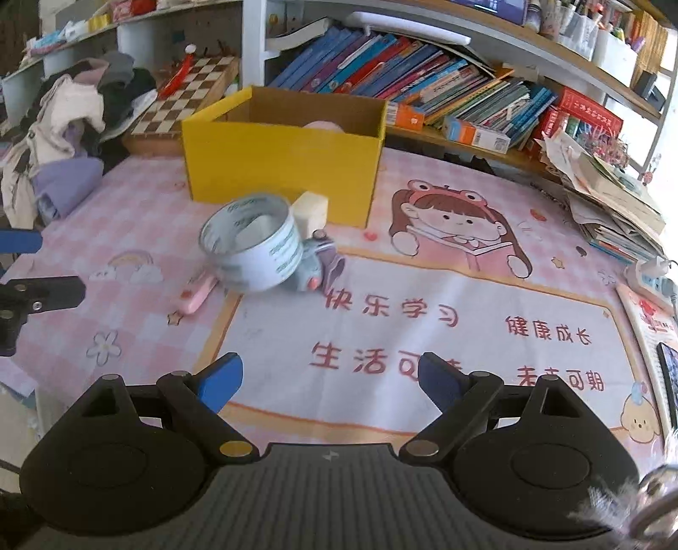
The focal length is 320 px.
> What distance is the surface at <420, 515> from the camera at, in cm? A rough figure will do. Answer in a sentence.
The surface at <420, 515> has a depth from the camera of 4 cm.
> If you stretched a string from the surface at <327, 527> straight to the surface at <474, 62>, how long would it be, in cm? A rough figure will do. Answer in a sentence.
A straight line from the surface at <327, 527> to the surface at <474, 62> would be 72 cm long.
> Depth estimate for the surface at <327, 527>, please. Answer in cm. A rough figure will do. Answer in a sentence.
The range from the camera to the surface at <327, 527> is 3 cm.
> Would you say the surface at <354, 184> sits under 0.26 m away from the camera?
No.
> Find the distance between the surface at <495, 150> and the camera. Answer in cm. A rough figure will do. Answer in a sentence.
In camera coordinates, the surface at <495, 150> has a depth of 56 cm.
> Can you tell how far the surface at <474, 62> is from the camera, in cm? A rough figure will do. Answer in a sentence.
The surface at <474, 62> is at a depth of 48 cm.
